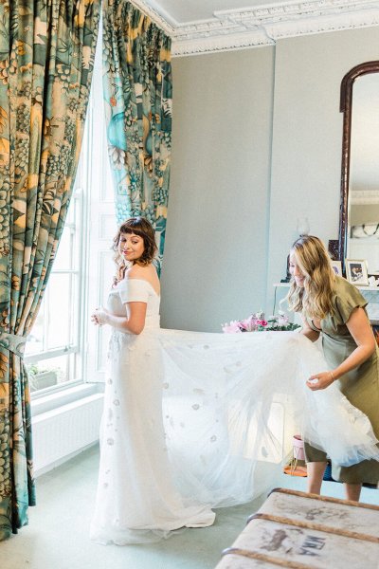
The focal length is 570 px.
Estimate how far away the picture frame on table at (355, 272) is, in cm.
439.1
